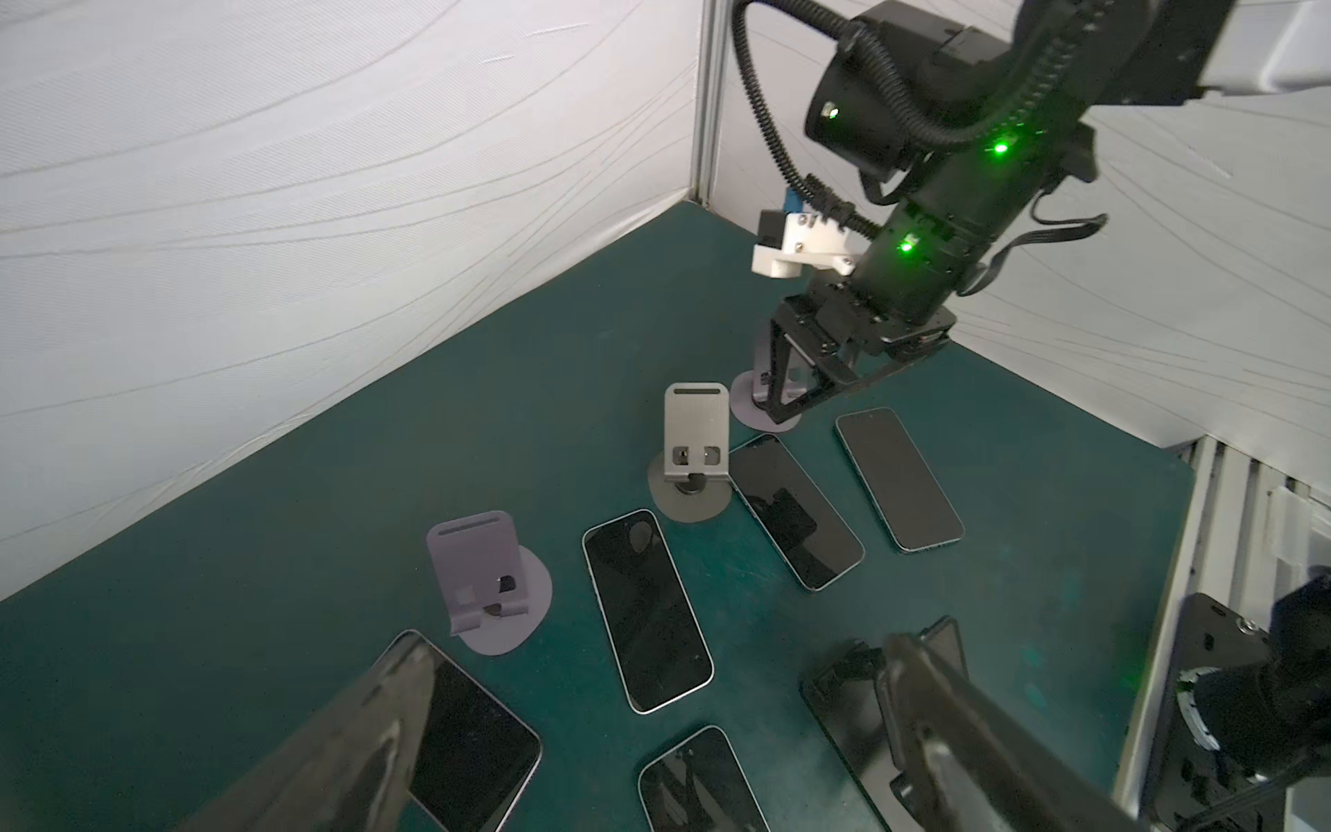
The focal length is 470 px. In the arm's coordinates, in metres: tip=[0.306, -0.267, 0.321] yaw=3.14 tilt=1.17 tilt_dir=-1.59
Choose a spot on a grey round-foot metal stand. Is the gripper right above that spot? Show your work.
Grey round-foot metal stand: at (695, 507)
Spot straight below the gripper: (651, 775)
Offset right in the image ≈ 0.043 m
Offset up in the image ≈ 0.197 m
Image right, in the arm's axes = (cos(yaw), sin(yaw)) = (cos(3.14), sin(3.14)) = (-1.000, 0.002)
Image up, in the arm's axes = (-sin(yaw), cos(yaw)) = (-0.002, -1.000)
Move = offset right × image right + offset up × image up = 0.043 × (-1.000, 0.002) + 0.197 × (-0.002, -1.000) = (-0.043, -0.197) m
Target = tip + move = (0.306, -0.267) + (-0.043, -0.197) = (0.263, -0.464) m
Distance to move = √((-0.043)² + (-0.197)²) = 0.202 m
Lined up (within 0.02 m)? 0.202 ≥ 0.02, so no
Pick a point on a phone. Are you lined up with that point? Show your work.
Phone: at (658, 645)
Spot straight below the gripper: (651, 775)
Offset right in the image ≈ 0.006 m
Offset up in the image ≈ 0.080 m
Image right, in the arm's axes = (cos(yaw), sin(yaw)) = (cos(3.14), sin(3.14)) = (-1.000, 0.002)
Image up, in the arm's axes = (-sin(yaw), cos(yaw)) = (-0.002, -1.000)
Move = offset right × image right + offset up × image up = 0.006 × (-1.000, 0.002) + 0.080 × (-0.002, -1.000) = (-0.006, -0.080) m
Target = tip + move = (0.306, -0.267) + (-0.006, -0.080) = (0.300, -0.347) m
Distance to move = √((-0.006)² + (-0.080)²) = 0.080 m
Lined up (within 0.02 m)? 0.080 ≥ 0.02, so no
